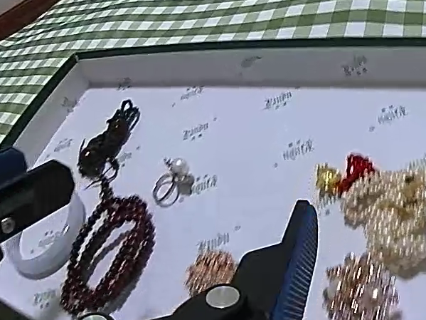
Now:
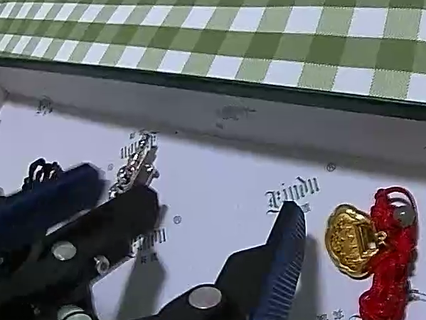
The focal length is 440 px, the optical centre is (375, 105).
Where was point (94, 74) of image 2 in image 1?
[173, 50]
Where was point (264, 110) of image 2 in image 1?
[266, 55]
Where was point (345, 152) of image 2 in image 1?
[305, 78]
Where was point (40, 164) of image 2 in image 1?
[125, 107]
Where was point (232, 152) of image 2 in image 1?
[247, 88]
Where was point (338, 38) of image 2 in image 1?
[304, 40]
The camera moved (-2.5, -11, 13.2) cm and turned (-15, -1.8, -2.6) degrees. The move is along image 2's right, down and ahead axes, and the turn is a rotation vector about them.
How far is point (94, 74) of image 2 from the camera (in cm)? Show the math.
Match in image 1: (173, 50)
Lens distortion: too large to triangulate
Depth ≈ 14.6 cm
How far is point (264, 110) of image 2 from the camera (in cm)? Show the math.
Match in image 1: (266, 55)
Lens distortion: small
Without the rotation = (266, 55) rotated by (15, 1.8, 2.6) degrees = (279, -72)
Parallax in y = -72 − 110 = -182 px
Pixels from centre = -72 − 105 = -177 px
Depth = (focal length × move down − pixels from centre × move ahead) ÷ parallax = (440 × (-11) − (-177) × 13.2) ÷ (-182) = (-4840 − (-2336.4)) ÷ (-182) = -2503.6 ÷ (-182) = 13.8 cm
